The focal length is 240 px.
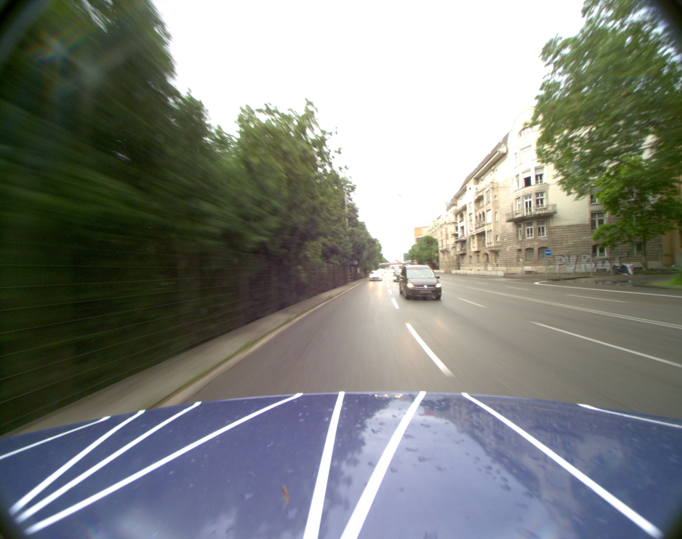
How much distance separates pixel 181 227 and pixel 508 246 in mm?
42433

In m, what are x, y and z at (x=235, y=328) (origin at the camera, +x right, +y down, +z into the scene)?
(-3.20, 1.68, 7.18)

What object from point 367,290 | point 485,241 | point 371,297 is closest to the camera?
point 371,297

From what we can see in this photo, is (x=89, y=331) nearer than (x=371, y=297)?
Yes

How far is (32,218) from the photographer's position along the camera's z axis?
2124 millimetres

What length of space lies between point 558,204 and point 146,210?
1603 inches

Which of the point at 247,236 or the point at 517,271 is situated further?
the point at 517,271

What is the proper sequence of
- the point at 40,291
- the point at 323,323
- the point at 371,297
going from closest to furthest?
1. the point at 40,291
2. the point at 323,323
3. the point at 371,297

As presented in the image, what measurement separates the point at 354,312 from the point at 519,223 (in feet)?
113

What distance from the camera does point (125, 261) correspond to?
3.93m

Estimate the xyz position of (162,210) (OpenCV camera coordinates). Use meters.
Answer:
(-2.31, -0.78, 3.07)

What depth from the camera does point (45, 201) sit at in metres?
2.53

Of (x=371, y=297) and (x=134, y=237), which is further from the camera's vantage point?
(x=371, y=297)

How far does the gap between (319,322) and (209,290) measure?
360 cm

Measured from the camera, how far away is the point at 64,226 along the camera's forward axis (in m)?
2.26

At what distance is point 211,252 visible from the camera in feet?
15.4

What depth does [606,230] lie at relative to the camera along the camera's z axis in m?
26.7

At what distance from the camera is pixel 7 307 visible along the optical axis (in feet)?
7.66

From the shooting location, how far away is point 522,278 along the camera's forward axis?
1089 inches

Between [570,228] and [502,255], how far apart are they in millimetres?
9215

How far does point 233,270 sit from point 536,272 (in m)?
37.5

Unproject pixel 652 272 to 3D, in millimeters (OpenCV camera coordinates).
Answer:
(31934, 22, 24655)

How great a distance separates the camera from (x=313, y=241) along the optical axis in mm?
11172
